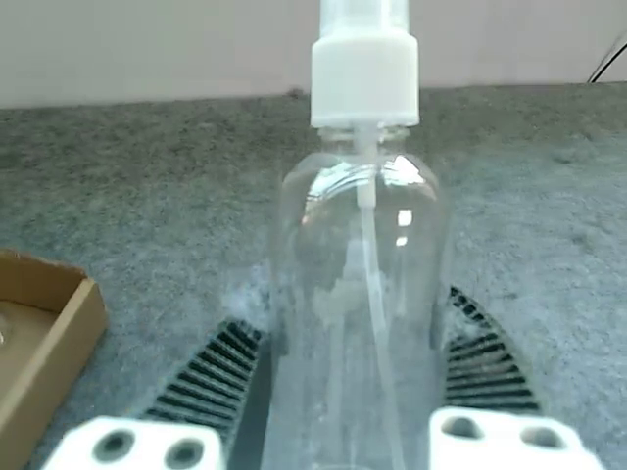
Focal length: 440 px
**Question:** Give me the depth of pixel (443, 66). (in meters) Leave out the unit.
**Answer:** 0.444

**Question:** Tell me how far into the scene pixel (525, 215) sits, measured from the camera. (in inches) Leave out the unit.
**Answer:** 13.5

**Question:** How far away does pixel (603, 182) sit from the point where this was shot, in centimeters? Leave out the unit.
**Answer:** 38.8

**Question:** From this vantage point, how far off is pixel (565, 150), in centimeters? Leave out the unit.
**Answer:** 41.5

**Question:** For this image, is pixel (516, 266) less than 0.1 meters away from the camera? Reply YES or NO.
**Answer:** NO

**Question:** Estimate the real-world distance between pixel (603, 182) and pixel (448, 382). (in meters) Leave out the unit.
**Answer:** 0.388

